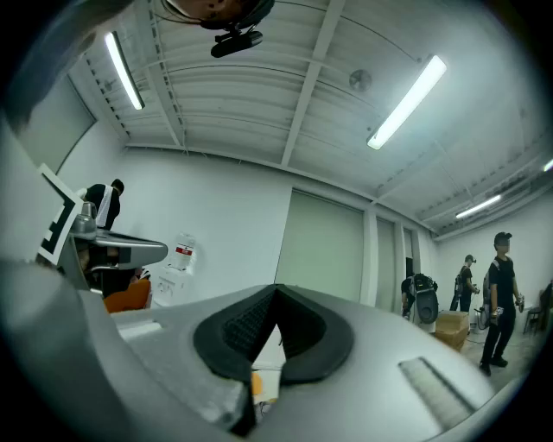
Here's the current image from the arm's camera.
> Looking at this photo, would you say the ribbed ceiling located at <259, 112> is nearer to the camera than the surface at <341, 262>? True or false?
true
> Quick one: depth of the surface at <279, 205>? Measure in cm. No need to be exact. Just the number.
187
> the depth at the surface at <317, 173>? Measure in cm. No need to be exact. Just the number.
196
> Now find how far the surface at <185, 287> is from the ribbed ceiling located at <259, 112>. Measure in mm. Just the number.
2296
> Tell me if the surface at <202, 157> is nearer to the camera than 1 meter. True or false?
false
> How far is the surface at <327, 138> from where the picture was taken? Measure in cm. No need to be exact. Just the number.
148
